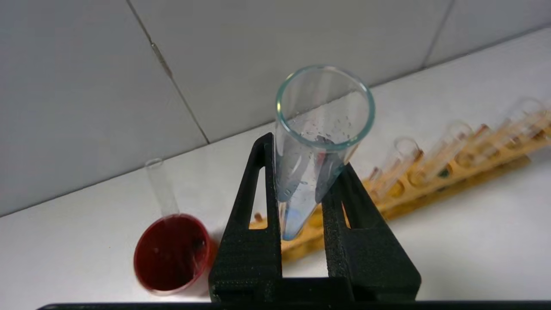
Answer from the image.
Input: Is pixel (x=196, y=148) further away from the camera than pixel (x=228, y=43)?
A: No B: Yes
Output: B
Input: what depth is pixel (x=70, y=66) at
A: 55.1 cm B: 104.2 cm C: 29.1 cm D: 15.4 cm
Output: C
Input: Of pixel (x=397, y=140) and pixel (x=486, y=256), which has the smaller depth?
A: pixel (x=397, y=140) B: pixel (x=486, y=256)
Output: B
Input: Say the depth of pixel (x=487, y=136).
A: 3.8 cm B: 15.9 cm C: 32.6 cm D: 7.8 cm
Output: C
